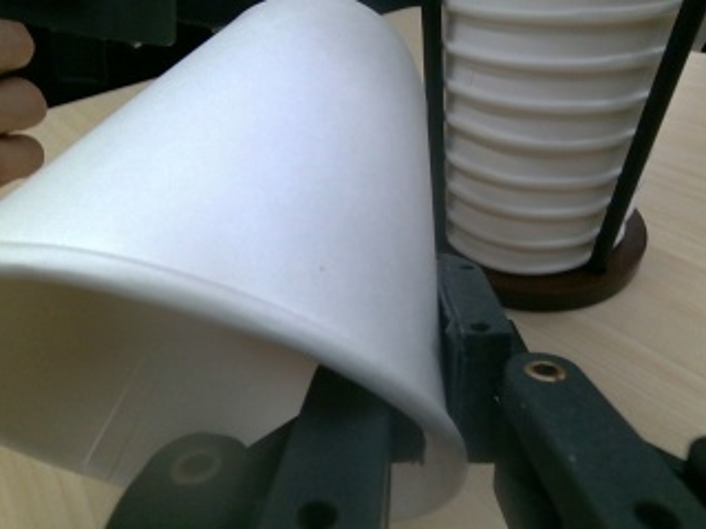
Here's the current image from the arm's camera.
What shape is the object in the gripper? It is a hollow, tapered cylinder with a round, rolled rim.
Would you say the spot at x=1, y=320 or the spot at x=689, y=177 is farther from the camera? the spot at x=689, y=177
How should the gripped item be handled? Grip it gently, since squeezing too hard could crush its thin wall.
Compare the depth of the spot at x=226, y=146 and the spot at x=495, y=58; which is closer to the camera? the spot at x=226, y=146
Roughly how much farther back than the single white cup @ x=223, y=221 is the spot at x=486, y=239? roughly 4.8 inches
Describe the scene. A dark gripper holds a white cup by its rim, tilted over a light wood-look table. Behind it, a stack of white cups stands in a holder with dark rods and a round brown base. Some fingertips are visible at the left edge.
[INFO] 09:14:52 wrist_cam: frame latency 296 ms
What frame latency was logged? 296 ms
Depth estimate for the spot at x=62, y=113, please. roughly 16.1 inches
